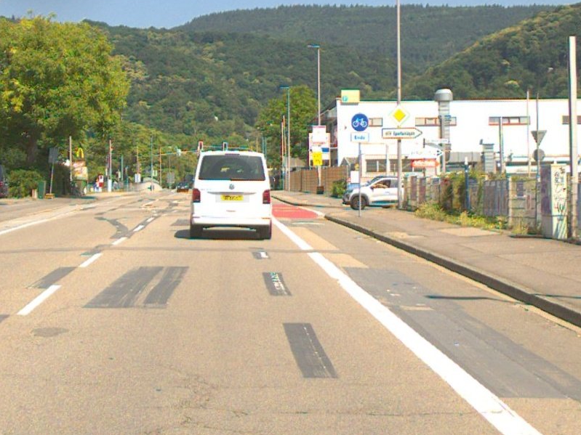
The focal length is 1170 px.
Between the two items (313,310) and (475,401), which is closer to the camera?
(475,401)

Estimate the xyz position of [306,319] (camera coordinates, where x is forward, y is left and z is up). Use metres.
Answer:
(12.71, -0.17, -1.04)

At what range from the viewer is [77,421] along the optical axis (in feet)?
23.9

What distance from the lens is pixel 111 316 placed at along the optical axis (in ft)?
41.6

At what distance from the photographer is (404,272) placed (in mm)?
18911

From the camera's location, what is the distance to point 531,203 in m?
26.5

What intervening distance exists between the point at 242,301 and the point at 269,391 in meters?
5.80

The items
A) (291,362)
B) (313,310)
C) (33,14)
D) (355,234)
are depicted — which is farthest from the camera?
(33,14)

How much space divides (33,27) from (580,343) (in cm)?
6626

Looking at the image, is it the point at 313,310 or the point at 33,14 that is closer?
the point at 313,310

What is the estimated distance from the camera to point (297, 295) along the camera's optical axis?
592 inches

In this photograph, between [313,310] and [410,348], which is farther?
[313,310]

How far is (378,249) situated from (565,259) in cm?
641

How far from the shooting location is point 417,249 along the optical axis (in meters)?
23.1

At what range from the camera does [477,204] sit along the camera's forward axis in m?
31.7

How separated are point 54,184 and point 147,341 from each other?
68714mm

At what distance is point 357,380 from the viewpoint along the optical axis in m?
9.02

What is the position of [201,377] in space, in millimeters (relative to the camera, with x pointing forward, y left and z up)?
(9175, 700, -1187)

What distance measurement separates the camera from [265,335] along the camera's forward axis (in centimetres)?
1133

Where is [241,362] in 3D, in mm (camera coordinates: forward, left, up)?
(9765, 407, -1142)

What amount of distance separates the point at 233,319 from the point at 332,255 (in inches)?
375

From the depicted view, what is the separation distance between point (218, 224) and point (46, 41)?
5026 cm

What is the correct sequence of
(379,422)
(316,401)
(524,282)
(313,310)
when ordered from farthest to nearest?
1. (524,282)
2. (313,310)
3. (316,401)
4. (379,422)
